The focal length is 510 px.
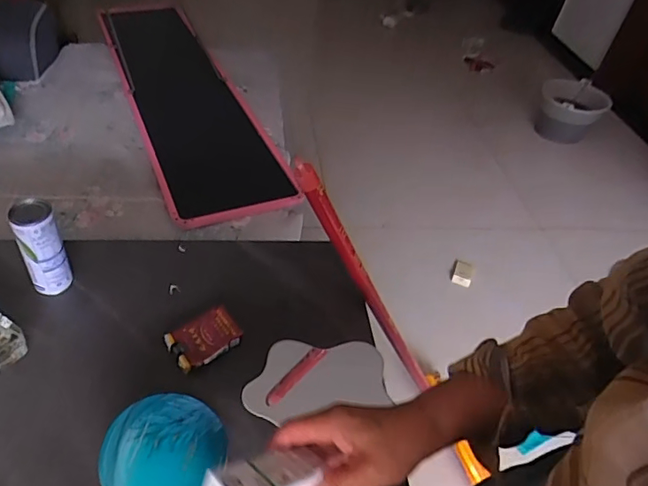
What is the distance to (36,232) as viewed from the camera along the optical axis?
58.6 centimetres

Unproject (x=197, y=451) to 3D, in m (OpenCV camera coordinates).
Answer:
(-0.121, 0.197, 0.477)

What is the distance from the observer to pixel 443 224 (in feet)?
5.951

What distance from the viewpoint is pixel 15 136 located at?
133.6 cm

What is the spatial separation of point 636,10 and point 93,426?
102.18 inches

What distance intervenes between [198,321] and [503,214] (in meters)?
1.485

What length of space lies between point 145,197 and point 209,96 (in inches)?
21.40

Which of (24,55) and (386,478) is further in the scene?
(24,55)

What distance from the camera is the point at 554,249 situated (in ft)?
6.260

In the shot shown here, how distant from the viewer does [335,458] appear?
17.70 inches

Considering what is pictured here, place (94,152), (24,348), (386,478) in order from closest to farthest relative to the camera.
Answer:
(386,478) < (24,348) < (94,152)

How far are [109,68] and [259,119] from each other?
61.2 cm

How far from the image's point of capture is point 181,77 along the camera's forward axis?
164.6 cm

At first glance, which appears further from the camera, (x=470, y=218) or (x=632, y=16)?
(x=632, y=16)

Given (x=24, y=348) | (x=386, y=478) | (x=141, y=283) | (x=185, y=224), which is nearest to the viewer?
(x=386, y=478)

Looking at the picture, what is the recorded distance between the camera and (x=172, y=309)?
668 mm

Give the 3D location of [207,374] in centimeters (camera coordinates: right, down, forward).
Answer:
(-14.4, 16.0, 61.1)

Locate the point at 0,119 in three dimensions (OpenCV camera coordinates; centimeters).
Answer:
(-87.3, -33.4, 126.4)

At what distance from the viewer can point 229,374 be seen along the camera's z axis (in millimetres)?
617

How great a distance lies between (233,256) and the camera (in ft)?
2.452

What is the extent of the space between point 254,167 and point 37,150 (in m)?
0.653

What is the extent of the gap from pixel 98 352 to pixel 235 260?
0.226m
